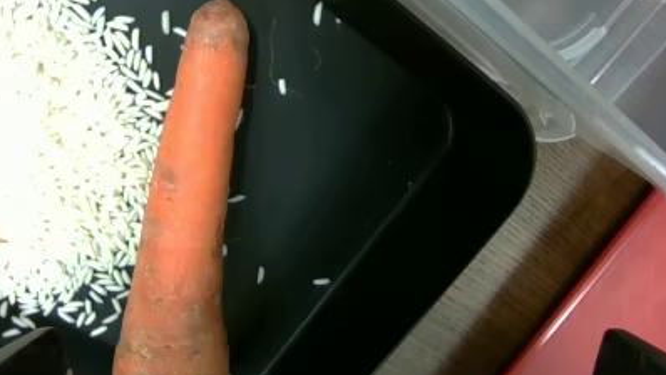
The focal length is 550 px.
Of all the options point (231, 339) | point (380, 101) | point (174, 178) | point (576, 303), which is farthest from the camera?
point (576, 303)

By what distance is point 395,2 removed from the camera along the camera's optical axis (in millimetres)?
142

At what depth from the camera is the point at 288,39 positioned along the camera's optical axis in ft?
0.574

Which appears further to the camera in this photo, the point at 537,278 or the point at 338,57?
the point at 537,278

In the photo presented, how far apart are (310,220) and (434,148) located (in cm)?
5.2

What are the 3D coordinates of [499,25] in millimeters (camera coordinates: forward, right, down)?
(184, 57, -55)

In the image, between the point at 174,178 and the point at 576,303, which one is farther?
the point at 576,303

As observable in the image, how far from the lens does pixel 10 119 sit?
16.8cm

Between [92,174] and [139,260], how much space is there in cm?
3.3

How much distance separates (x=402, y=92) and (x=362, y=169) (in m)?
0.031

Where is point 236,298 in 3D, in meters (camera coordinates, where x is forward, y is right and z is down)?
(0.208, -0.036, 0.042)

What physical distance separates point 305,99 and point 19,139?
3.61 inches

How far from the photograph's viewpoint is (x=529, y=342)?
0.809 ft

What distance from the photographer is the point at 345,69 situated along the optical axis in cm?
18.2

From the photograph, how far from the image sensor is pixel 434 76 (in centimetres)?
18.1

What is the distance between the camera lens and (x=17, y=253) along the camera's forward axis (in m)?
0.185

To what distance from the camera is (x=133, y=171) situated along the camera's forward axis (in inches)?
7.14

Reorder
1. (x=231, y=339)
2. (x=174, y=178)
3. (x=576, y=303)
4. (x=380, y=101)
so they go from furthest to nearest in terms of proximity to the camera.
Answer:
1. (x=576, y=303)
2. (x=231, y=339)
3. (x=380, y=101)
4. (x=174, y=178)

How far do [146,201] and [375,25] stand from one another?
0.097 metres

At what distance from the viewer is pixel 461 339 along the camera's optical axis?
239 millimetres

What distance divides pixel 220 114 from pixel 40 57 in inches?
2.27

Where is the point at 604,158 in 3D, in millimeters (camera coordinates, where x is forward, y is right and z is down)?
(217, 110, -12)

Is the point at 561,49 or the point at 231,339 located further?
the point at 231,339
